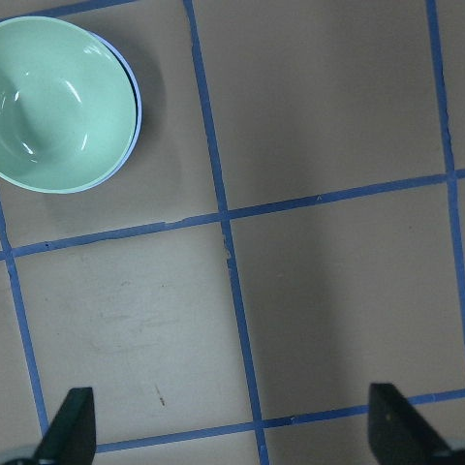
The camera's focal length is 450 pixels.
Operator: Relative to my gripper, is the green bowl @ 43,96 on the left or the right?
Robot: left
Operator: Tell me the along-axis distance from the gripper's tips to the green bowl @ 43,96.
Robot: around 321 millimeters
